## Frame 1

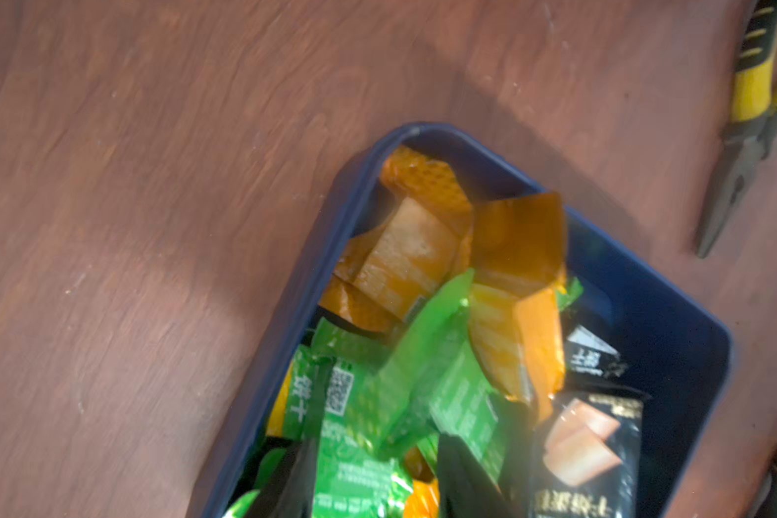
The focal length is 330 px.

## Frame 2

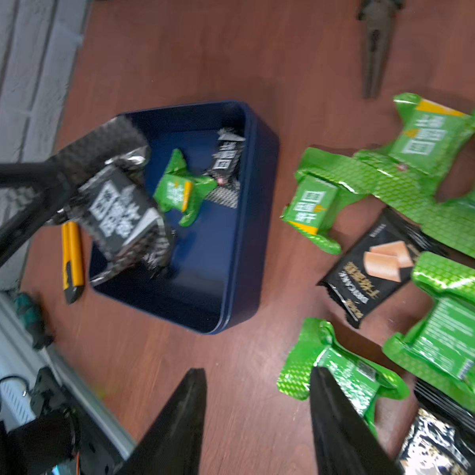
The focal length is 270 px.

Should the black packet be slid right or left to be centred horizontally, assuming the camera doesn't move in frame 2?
left
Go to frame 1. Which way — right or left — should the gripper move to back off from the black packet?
left
